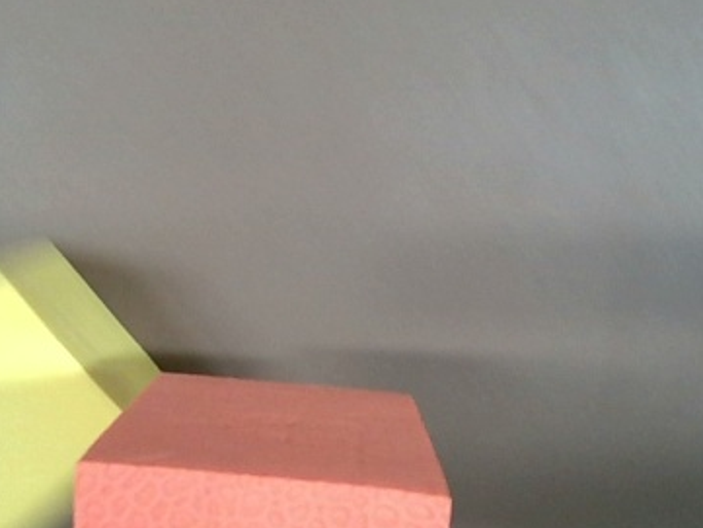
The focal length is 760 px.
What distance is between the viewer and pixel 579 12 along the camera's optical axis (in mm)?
254

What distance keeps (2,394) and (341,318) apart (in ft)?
0.363

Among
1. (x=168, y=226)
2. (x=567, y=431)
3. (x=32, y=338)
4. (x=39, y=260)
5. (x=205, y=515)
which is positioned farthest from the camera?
(x=567, y=431)

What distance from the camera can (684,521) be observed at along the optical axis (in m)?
0.277

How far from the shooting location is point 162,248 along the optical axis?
0.811ft

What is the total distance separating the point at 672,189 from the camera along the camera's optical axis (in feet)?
0.864

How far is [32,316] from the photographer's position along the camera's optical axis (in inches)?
7.44

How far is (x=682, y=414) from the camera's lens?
27.3 cm

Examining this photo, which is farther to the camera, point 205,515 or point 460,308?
point 460,308

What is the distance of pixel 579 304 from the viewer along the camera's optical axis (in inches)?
10.41

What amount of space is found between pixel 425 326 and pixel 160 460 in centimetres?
15.3

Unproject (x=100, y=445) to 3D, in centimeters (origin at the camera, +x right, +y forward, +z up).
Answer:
(-4.2, 12.2, -3.0)

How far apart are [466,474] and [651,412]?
0.228ft

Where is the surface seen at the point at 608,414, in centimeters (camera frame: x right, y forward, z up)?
(9.1, 27.0, -5.3)

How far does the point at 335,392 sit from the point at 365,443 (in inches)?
1.32

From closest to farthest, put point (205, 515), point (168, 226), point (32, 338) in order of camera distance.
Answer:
point (205, 515)
point (32, 338)
point (168, 226)

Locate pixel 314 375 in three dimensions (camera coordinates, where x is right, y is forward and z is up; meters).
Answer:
(-0.013, 0.257, -0.038)

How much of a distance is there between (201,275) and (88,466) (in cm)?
13.9

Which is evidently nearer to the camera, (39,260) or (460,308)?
(39,260)

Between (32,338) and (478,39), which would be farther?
(478,39)

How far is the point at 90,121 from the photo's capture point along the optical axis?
0.791ft

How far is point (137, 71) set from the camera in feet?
0.791

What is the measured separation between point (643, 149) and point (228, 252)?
144 mm
